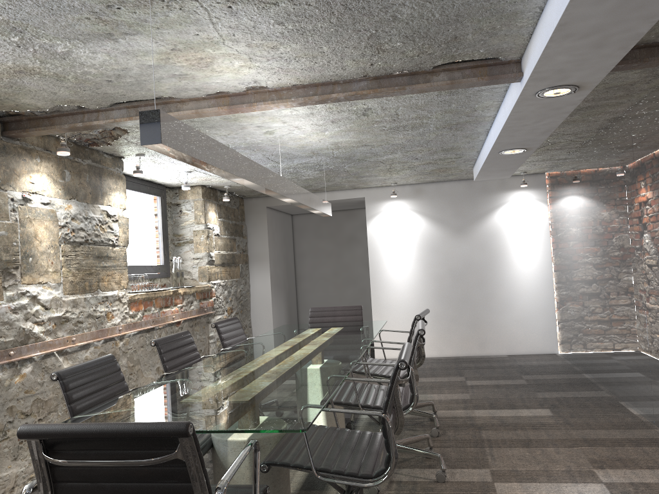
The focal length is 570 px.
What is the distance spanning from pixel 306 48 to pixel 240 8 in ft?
1.57

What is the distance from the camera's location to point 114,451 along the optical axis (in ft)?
4.94

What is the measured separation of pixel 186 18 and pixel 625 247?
3.48 meters

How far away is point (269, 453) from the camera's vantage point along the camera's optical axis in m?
2.28

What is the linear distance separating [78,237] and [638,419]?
406 centimetres

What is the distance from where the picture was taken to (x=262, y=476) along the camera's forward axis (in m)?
2.43

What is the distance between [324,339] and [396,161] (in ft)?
7.35

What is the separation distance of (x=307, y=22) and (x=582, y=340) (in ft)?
15.0

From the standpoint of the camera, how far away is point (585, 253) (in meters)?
5.27

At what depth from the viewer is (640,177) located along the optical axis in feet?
12.4

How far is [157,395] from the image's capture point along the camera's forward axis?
93.0 inches

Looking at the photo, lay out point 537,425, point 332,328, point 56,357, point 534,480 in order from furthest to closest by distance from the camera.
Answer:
point 332,328
point 537,425
point 56,357
point 534,480

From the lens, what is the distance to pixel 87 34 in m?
2.21

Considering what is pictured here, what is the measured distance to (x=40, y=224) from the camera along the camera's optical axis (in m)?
3.52

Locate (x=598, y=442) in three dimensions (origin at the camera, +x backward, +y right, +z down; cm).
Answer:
(-355, 167, 122)

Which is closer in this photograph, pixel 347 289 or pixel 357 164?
pixel 357 164

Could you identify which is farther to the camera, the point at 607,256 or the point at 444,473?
the point at 607,256

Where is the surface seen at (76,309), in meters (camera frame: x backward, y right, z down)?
(-3.81, -1.69, 0.41)

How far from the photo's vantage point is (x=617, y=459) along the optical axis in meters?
3.25

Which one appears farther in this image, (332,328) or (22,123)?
(332,328)

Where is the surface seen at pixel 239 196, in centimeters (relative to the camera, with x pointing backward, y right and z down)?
(-739, -116, -65)

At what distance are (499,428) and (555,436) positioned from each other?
39 cm

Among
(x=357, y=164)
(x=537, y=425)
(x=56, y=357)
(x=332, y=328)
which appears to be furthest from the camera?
(x=357, y=164)
